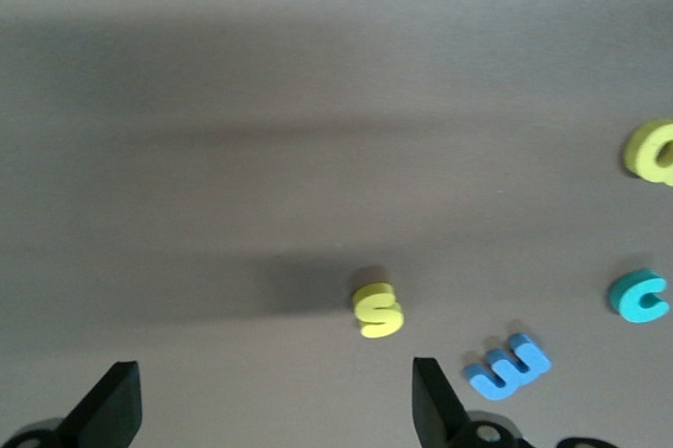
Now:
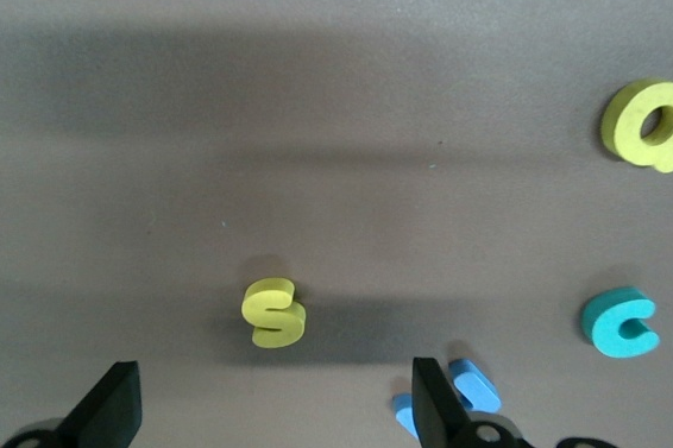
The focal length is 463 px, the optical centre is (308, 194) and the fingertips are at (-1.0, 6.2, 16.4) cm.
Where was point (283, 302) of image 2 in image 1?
[387, 302]
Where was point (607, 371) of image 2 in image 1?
[631, 334]
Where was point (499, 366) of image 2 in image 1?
[548, 337]
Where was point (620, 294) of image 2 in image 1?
[639, 275]
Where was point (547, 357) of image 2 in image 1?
[584, 326]
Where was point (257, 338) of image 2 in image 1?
[365, 330]
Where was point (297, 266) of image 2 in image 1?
[394, 272]
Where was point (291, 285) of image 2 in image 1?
[391, 288]
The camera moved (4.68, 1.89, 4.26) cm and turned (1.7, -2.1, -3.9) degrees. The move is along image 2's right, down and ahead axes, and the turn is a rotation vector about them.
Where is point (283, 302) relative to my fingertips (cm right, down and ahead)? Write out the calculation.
In image 1: (387, 302)
Lens distortion: small
Corrected for the turn = (387, 302) rotated by (-1.7, 2.1, 3.9) degrees = (397, 323)
Parallax in x = 397 − 283 = 114 px
Pixels from centre = 397 − 308 = 89 px
Depth = (focal length × move right − pixels from centre × move ahead) ÷ parallax = (463 × 4.68 − 89 × 4.26) ÷ 114 = (2166.84 − 379.14) ÷ 114 = 1787.7 ÷ 114 = 15.7 cm
Right of the camera = (x − centre x) × depth ÷ focal length = (283 − 308) × 15.7 ÷ 463 = -0.8 cm
Down from the camera = (y − centre y) × depth ÷ focal length = (302 − 194) × 15.7 ÷ 463 = 3.7 cm
Offset = (right, down, depth) − fingertips = (-0.8, 3.7, 15.7) − (-1.0, 6.2, 16.4) = (0.2, -2.5, -0.7) cm
Would closing now pinch that exact spot? no
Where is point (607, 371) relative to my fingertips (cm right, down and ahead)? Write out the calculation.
In image 1: (631, 334)
Lens distortion: small
Corrected for the turn = (631, 334) rotated by (-1.7, 2.1, 3.9) degrees = (649, 376)
Parallax in x = 649 − 607 = 42 px
Pixels from centre = 649 − 308 = 341 px
Depth = (focal length × move right − pixels from centre × move ahead) ÷ parallax = (463 × 4.68 − 341 × 4.26) ÷ 42 = (2166.84 − 1452.66) ÷ 42 = 714.18 ÷ 42 = 17.0 cm
Right of the camera ≈ 11.1 cm
Down from the camera ≈ 6.6 cm
Offset = (right, down, depth) − fingertips = (11.1, 6.6, 17.0) − (-1.0, 6.2, 16.4) = (12.1, 0.4, 0.6) cm
Would closing now pinch that exact spot? no
